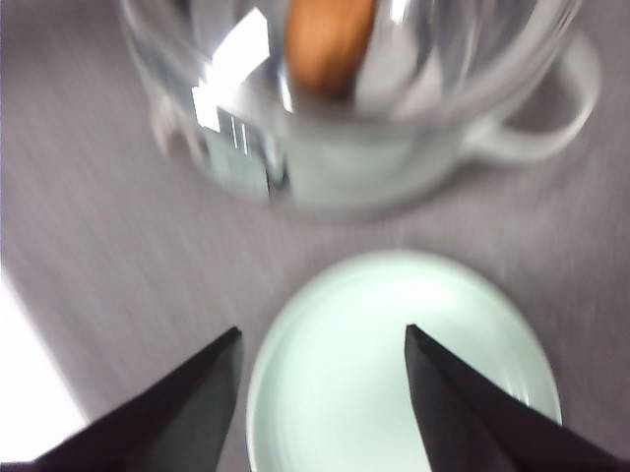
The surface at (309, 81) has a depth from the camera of 10.9in.
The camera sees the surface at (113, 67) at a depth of 13.2in.
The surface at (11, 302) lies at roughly 11.8in from the camera.
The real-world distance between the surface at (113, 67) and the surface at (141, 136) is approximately 2.3in.
